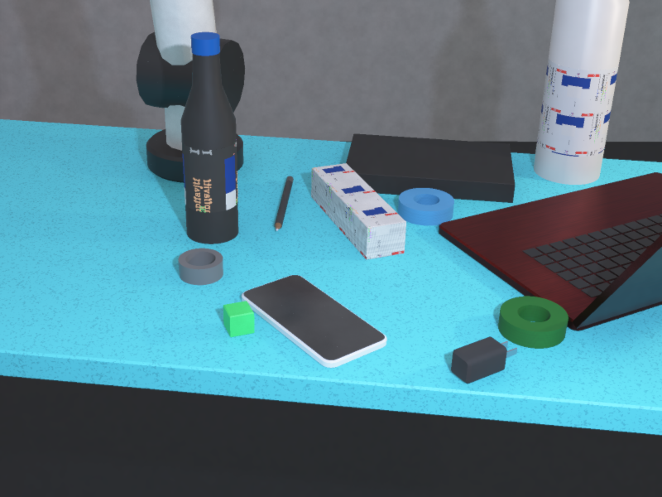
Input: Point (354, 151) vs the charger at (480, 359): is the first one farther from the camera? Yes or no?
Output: Yes
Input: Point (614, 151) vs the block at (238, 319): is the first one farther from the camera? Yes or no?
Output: Yes
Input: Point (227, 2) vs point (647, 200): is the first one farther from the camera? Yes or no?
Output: Yes
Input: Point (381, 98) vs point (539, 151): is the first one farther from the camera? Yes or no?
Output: Yes
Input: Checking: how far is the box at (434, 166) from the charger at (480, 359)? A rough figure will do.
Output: The Euclidean distance from the box at (434, 166) to the charger at (480, 359) measures 0.4 m.
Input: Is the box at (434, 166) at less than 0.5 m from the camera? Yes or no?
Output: No
